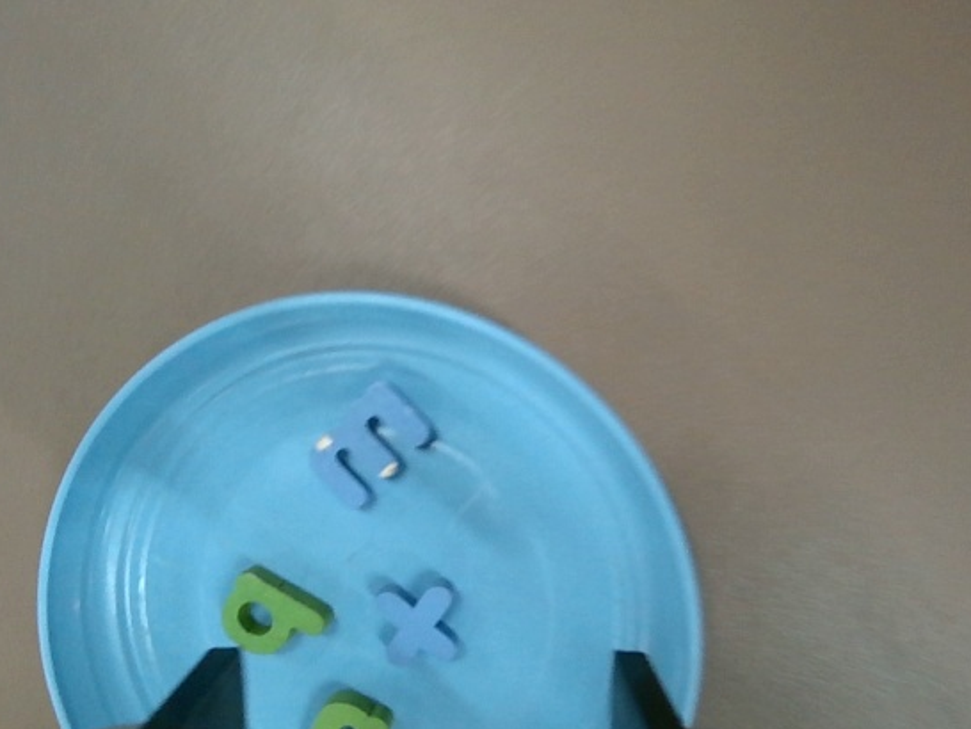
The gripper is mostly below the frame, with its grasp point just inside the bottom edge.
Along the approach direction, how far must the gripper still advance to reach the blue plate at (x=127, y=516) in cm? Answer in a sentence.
Ignoring sideways offset, the blue plate at (x=127, y=516) is ahead of the fingertips along the gripper's axis by 5.8 centimeters.
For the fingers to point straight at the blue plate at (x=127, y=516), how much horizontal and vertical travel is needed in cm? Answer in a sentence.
The planar move that aligns the end effector with the blue plate at (x=127, y=516) is 9.9 centimeters left and 3.1 centimeters up.
